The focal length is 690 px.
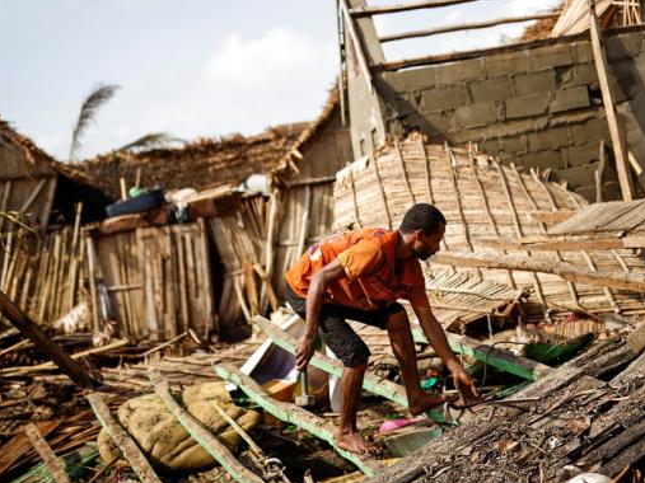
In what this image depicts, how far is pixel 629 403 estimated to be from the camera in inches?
126

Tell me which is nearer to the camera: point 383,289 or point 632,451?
point 632,451

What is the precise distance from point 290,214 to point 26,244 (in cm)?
457

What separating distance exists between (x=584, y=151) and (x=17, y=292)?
360 inches

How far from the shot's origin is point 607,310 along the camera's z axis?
6073 mm

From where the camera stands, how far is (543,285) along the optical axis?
6.51m

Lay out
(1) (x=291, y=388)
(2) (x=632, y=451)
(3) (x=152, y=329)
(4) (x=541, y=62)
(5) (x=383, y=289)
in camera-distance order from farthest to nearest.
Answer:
(3) (x=152, y=329)
(4) (x=541, y=62)
(1) (x=291, y=388)
(5) (x=383, y=289)
(2) (x=632, y=451)

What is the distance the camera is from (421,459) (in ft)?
11.3

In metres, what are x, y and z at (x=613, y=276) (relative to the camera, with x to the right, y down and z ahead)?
(1.95, 0.23, 4.50)

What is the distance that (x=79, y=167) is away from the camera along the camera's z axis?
13768 millimetres

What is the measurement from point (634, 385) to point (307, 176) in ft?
29.5

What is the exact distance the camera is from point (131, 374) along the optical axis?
343 inches

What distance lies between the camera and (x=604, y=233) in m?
4.60

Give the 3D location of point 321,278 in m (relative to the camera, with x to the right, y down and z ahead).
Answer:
(0.00, 0.21, 3.93)

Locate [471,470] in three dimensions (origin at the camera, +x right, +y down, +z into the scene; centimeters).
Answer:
(70, 108, 317)

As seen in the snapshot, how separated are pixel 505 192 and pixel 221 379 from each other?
3.84 meters

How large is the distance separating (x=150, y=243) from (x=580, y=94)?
6648mm

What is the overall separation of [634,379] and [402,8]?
5.85m

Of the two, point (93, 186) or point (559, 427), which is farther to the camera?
point (93, 186)

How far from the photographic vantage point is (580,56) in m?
8.34

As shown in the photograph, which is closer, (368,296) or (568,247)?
(368,296)

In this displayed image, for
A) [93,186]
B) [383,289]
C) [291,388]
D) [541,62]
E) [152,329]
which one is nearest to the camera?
[383,289]

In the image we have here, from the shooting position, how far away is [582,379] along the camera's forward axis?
11.7 ft
